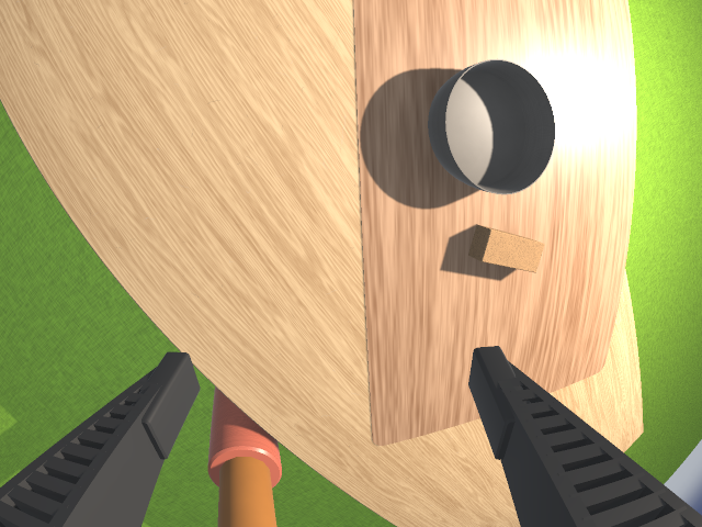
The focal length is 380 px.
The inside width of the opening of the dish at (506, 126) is 12.9 cm.
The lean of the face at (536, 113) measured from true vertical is 6 deg.
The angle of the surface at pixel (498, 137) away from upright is 90 deg.
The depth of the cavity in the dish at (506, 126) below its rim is 4.4 cm.
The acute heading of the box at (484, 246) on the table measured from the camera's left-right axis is 13 deg.
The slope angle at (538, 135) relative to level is 84 deg.
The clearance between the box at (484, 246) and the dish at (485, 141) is 3.8 cm.
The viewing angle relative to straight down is 21 deg.
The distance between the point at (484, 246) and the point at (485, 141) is 11.1 cm.
